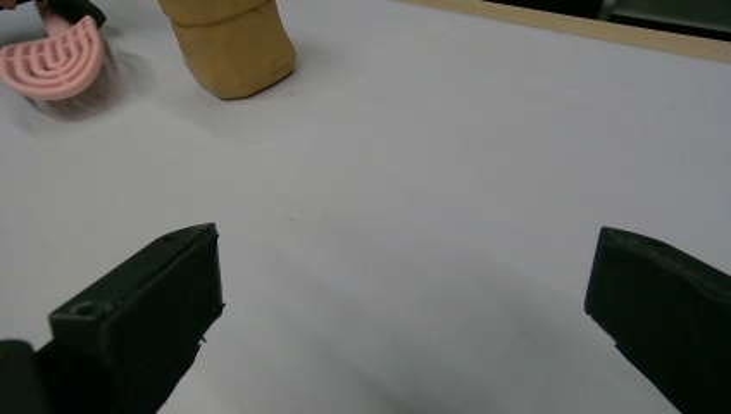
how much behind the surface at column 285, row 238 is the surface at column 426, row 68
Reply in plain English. Depth-wise, the surface at column 426, row 68 exceeds the surface at column 285, row 238 by 10.6 cm.
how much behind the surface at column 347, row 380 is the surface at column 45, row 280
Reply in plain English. Depth-wise, the surface at column 45, row 280 exceeds the surface at column 347, row 380 by 4.4 cm.
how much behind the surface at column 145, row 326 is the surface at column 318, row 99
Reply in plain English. Depth-wise, the surface at column 318, row 99 exceeds the surface at column 145, row 326 by 22.1 cm.
